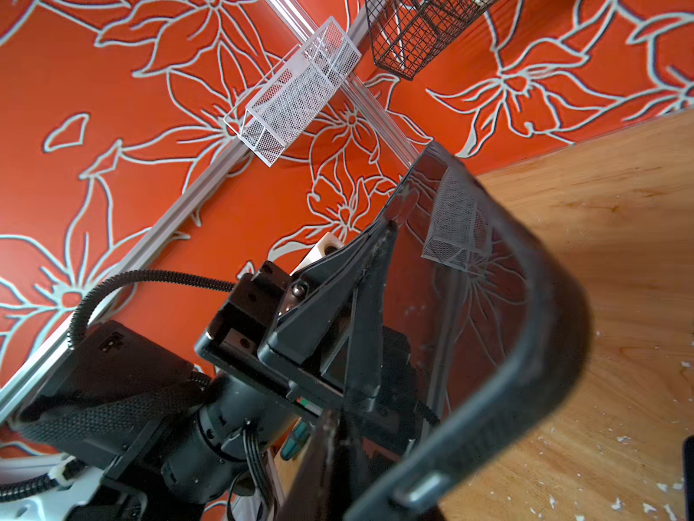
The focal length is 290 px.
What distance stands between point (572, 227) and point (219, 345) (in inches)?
17.53

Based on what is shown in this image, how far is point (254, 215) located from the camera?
64.0cm

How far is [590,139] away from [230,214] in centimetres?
67.3

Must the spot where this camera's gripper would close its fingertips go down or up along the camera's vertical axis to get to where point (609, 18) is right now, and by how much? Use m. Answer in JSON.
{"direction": "up", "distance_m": 0.347}

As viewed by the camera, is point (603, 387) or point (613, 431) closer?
point (613, 431)

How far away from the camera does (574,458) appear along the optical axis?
24.5 cm

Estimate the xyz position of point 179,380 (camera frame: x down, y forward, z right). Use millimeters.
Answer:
(70, 189, -104)

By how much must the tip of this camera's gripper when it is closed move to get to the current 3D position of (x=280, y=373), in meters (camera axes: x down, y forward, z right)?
(0.004, 0.052, -0.036)

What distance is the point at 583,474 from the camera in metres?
0.235

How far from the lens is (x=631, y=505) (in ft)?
0.675

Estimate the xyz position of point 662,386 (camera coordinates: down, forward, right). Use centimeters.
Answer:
(9.5, 22.7, 25.6)

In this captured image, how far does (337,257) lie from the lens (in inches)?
6.80

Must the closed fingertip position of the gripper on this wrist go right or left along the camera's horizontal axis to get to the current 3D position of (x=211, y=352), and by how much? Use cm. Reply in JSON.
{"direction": "left", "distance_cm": 6.8}

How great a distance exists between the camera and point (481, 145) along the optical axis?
0.632m

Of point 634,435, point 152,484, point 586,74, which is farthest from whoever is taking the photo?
point 586,74

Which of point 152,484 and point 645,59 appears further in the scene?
point 645,59

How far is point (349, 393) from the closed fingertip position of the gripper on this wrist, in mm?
10

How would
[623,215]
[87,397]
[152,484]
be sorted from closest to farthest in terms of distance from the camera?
[87,397] → [152,484] → [623,215]

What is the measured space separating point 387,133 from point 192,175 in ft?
1.547

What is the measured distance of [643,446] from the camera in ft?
0.712

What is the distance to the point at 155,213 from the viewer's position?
1.859 ft

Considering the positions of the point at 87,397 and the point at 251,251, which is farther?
the point at 251,251

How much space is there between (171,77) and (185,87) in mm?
28

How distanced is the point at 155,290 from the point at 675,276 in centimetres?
73.7

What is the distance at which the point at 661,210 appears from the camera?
12.05 inches

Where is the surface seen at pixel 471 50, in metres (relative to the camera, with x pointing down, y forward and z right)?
(-0.348, 0.498, 0.221)

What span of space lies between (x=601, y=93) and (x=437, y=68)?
0.276 m
